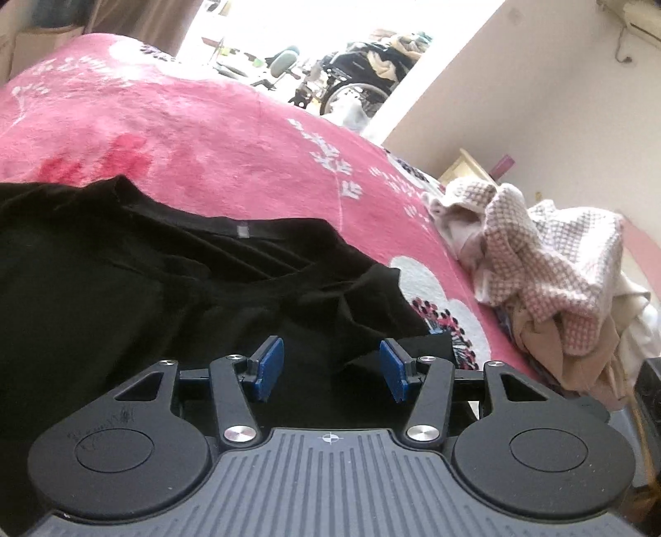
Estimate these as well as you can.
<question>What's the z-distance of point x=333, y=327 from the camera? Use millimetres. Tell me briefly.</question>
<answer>Maybe 241 millimeters.</answer>
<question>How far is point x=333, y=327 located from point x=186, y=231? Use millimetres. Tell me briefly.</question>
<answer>Somewhere around 134 millimeters.</answer>
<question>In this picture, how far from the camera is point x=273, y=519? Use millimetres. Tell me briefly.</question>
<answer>It's roughly 37 millimeters from the lens.</answer>
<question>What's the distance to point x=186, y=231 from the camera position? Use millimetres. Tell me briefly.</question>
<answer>Somewhere near 209 millimeters.</answer>
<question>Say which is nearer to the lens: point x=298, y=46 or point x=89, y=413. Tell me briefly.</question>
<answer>It looks like point x=89, y=413 is nearer.</answer>
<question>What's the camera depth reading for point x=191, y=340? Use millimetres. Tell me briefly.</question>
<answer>Around 167 millimeters.</answer>
